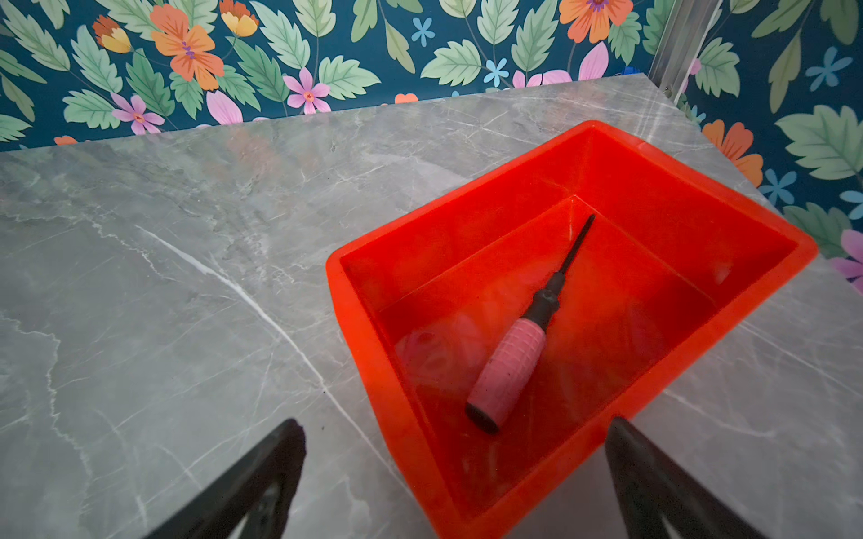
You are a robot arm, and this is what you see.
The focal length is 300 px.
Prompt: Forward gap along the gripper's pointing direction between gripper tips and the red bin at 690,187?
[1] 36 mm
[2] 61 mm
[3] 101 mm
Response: [3]

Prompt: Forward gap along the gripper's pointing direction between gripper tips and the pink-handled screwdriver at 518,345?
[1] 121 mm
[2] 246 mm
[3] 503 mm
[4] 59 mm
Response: [4]

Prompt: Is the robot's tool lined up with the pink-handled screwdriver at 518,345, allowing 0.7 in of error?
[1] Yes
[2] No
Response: [2]

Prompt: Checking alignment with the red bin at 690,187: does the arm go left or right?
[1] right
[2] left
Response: [1]

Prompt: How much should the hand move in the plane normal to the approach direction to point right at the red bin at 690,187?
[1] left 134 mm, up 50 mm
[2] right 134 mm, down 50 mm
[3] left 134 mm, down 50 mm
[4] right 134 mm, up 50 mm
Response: [4]

